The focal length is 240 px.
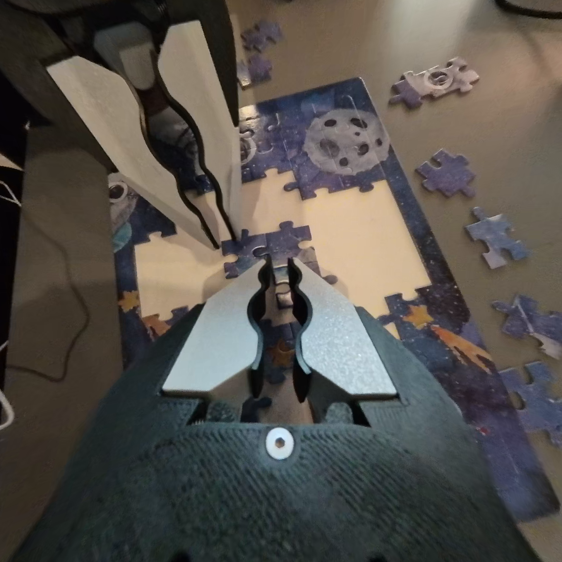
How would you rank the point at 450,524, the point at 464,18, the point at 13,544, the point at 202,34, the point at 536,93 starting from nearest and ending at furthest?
the point at 450,524, the point at 202,34, the point at 13,544, the point at 536,93, the point at 464,18

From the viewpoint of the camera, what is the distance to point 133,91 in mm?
104

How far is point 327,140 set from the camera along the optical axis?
18.3 cm

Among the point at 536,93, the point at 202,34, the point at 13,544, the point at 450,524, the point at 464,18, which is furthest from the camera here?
the point at 464,18

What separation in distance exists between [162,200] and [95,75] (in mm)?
53

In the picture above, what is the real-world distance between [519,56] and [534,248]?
6.62 inches

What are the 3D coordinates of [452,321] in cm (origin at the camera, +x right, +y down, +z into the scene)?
(10.5, 2.5, 14.4)

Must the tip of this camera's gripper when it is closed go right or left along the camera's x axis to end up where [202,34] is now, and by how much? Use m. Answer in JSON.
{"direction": "left", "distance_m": 0.035}

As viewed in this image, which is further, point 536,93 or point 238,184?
point 536,93

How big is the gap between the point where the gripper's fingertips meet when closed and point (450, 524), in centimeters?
12.9

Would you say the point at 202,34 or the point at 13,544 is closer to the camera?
the point at 202,34

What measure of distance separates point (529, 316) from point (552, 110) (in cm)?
16.2

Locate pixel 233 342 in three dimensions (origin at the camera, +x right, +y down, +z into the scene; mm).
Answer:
(-16, 21, 78)

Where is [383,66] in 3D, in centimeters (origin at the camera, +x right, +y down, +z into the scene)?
(8.6, -17.9, 19.7)

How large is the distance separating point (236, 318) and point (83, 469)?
0.052 m

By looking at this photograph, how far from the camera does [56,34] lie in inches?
3.67

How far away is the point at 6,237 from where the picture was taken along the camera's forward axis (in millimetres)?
181

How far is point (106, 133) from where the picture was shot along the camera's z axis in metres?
0.107

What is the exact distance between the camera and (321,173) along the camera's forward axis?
175 millimetres

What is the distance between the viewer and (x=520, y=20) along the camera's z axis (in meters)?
0.200

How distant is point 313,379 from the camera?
7.0 centimetres

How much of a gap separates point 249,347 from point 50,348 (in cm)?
16.3

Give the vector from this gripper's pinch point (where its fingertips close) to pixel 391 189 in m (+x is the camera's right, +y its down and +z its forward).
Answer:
(0.079, -0.051, 0.016)

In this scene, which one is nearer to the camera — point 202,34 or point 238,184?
point 202,34

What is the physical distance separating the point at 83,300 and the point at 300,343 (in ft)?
0.539

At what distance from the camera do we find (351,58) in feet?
0.661

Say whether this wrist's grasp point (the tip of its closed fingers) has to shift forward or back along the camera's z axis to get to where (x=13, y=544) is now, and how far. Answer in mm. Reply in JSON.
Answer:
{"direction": "back", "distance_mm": 24}
